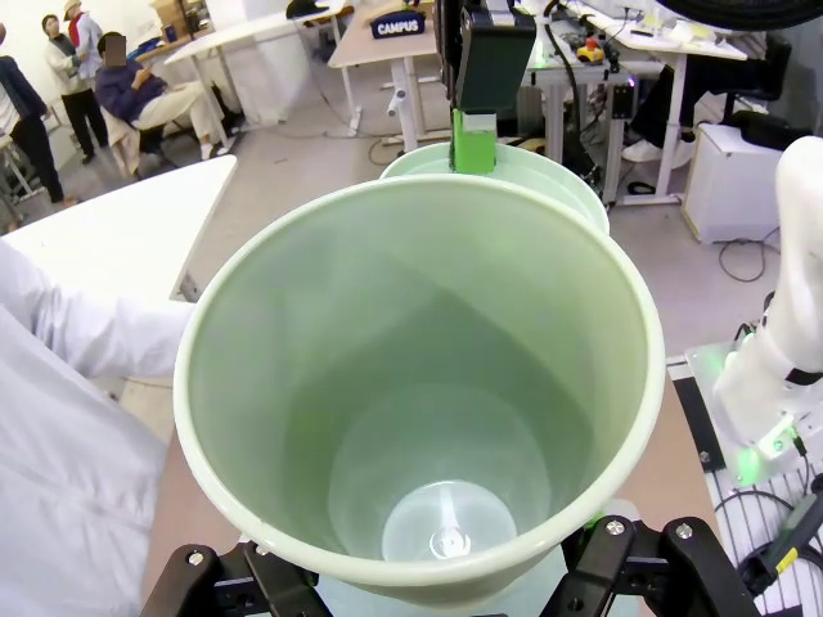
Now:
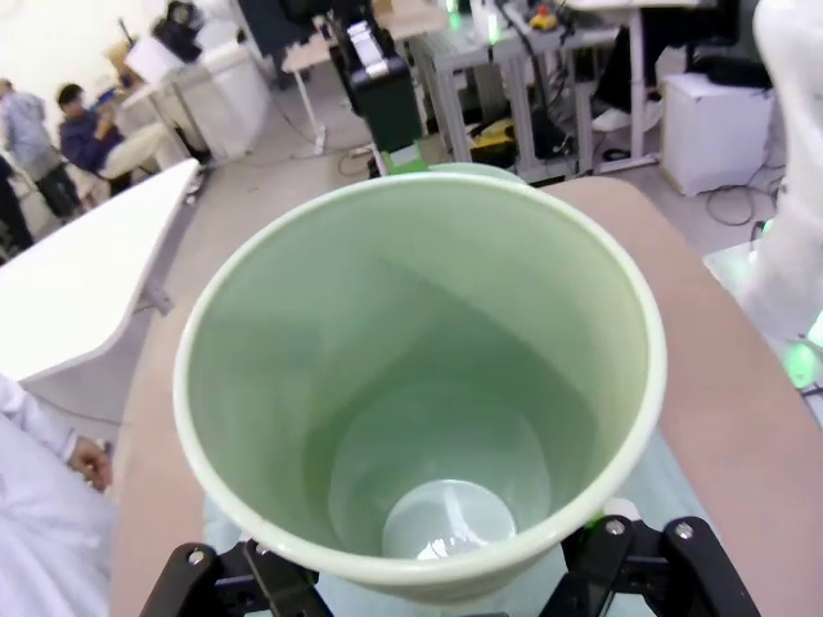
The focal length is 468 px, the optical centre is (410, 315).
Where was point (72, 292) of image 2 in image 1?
[106, 277]
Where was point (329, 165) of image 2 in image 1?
[360, 149]
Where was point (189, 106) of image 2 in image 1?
[230, 68]
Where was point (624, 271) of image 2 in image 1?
on the gripper
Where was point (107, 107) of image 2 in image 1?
[147, 57]
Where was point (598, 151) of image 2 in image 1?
[624, 181]
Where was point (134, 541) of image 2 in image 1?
[166, 537]
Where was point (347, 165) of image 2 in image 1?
[377, 153]
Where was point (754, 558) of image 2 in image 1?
out of view
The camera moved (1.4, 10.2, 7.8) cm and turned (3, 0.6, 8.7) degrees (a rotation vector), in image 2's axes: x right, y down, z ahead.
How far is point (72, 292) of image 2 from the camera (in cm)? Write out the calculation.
Same point in image 1: (106, 277)
Lens distortion: too large to triangulate
Depth ≈ 71.4 cm
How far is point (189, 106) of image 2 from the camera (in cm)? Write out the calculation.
Same point in image 1: (230, 68)
Lens distortion: too large to triangulate
Depth ≈ 308.5 cm
